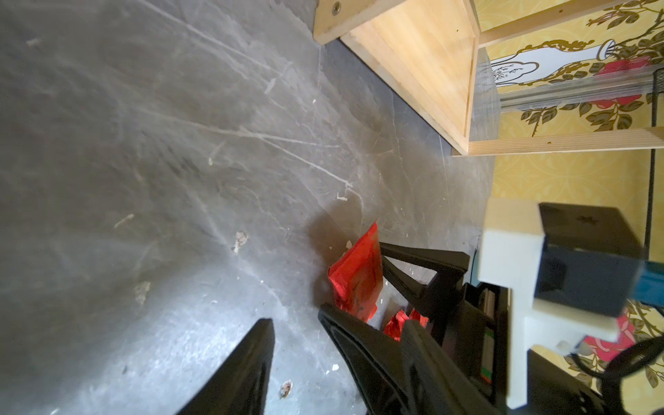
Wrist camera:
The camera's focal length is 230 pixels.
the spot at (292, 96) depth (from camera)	14.2 cm
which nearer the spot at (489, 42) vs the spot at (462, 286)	The spot at (462, 286)
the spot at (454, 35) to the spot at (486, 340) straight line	31.5 cm
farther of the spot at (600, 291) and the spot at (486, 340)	The spot at (486, 340)
